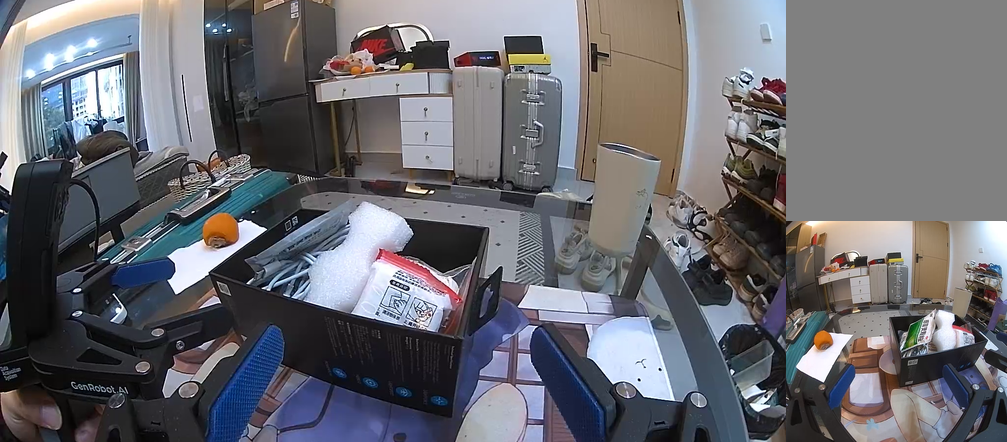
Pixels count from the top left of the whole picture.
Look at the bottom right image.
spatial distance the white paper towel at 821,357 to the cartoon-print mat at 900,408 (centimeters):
21.5
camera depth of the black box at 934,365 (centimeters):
13.9
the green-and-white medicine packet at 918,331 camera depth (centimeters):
16.5
